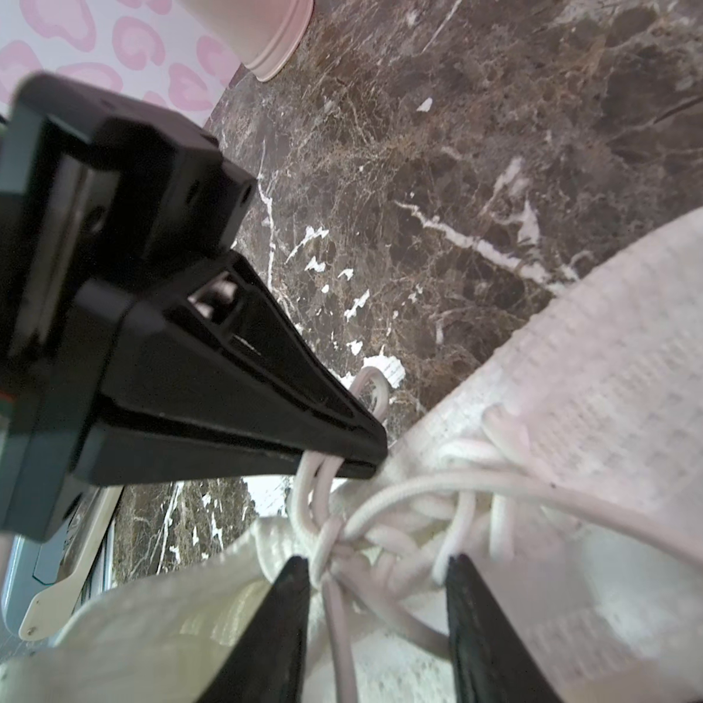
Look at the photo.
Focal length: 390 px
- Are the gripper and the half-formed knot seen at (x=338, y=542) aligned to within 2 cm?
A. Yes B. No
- A.
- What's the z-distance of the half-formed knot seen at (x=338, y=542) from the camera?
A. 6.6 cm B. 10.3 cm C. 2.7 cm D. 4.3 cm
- B.
